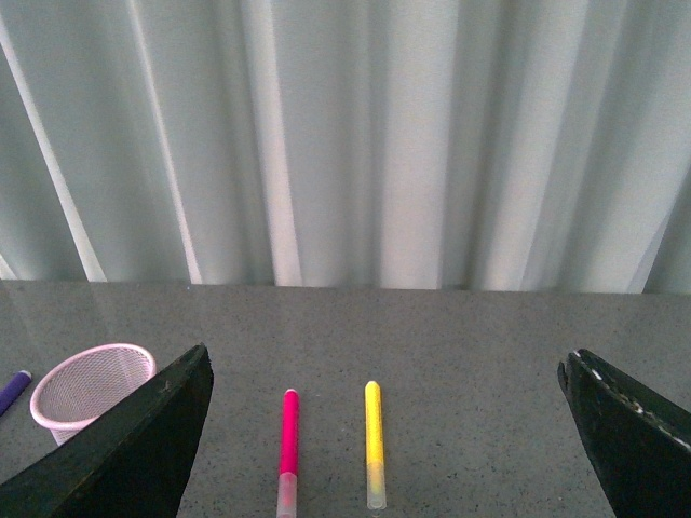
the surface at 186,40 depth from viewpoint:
49.4 cm
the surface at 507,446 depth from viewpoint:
40.7 cm
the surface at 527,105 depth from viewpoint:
52.8 cm
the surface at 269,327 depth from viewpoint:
57.1 cm
